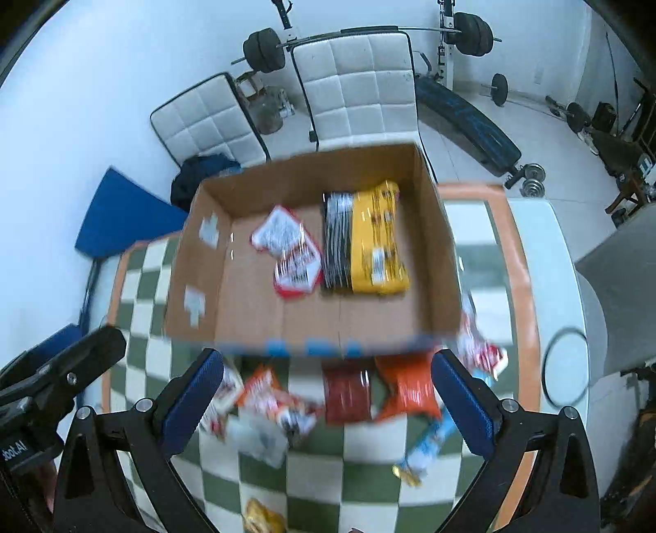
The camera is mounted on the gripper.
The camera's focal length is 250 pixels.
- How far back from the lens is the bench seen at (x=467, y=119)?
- approx. 44 inches
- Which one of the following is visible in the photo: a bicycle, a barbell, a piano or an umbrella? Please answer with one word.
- Barbell
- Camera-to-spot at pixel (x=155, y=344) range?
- approx. 16 inches
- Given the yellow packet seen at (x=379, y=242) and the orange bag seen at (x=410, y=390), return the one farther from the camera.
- the yellow packet
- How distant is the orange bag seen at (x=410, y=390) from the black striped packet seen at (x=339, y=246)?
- approx. 8 inches
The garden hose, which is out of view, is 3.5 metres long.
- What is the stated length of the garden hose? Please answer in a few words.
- 3.5 metres
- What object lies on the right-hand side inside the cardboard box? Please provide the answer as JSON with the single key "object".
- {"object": "yellow and black package"}
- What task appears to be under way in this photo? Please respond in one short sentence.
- Packaged items are being moved between a table and a cardboard box.
